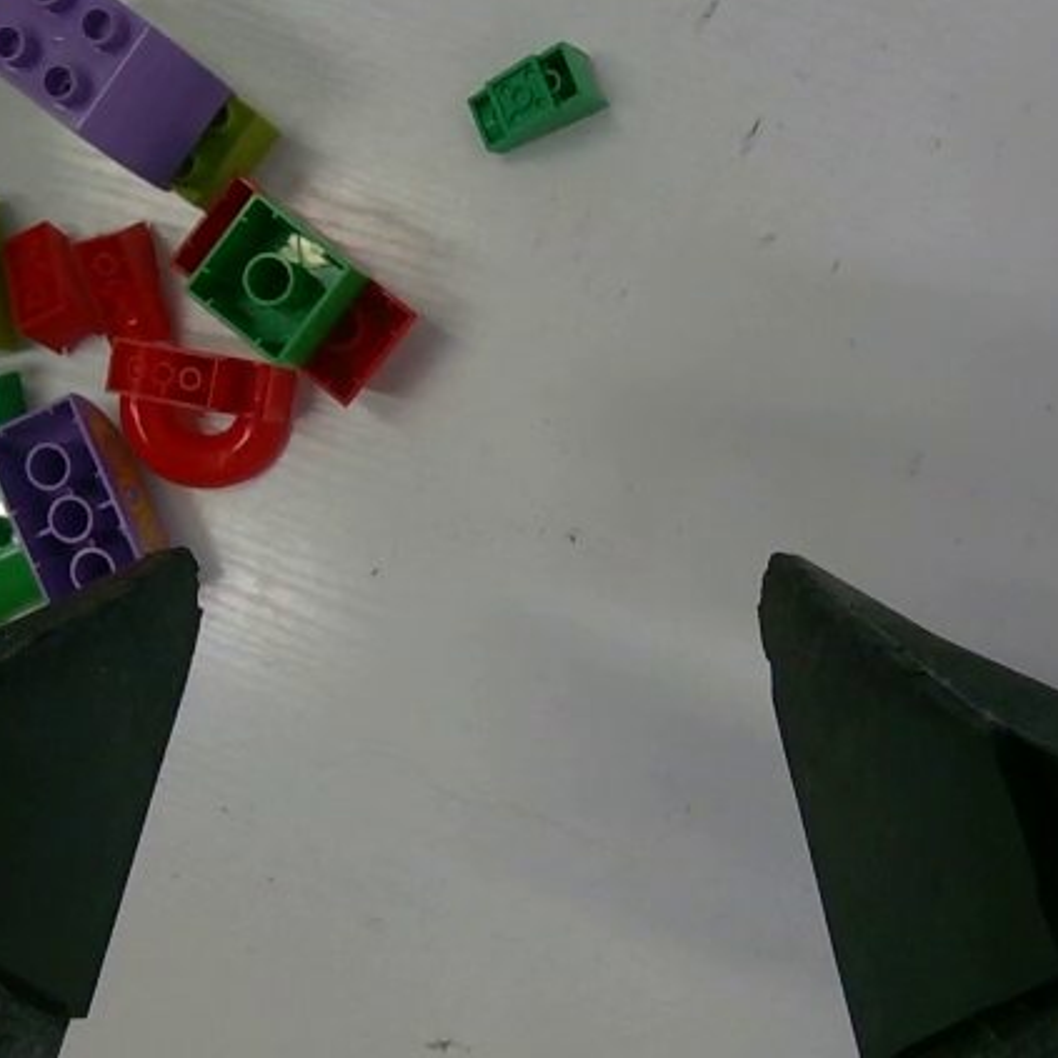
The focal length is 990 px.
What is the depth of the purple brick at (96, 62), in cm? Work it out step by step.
True size ≈ 3.0 cm
Opposite edges: (57, 115), (133, 13)
Apparent size = √((133 − 57)² + (115 − 13)²) = 127 px
Depth = focal length × true size ÷ apparent size = 990 × 3.0 ÷ 127 = 23.4 cm
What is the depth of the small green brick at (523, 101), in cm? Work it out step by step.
True size ≈ 3.5 cm
Opposite edges: (477, 122), (594, 71)
Apparent size = √((594 − 477)² + (122 − 71)²) = 128 px
Depth = focal length × true size ÷ apparent size = 990 × 3.5 ÷ 128 = 27.1 cm
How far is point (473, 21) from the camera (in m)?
0.279
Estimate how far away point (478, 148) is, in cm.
28.0
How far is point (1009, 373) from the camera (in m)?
0.268
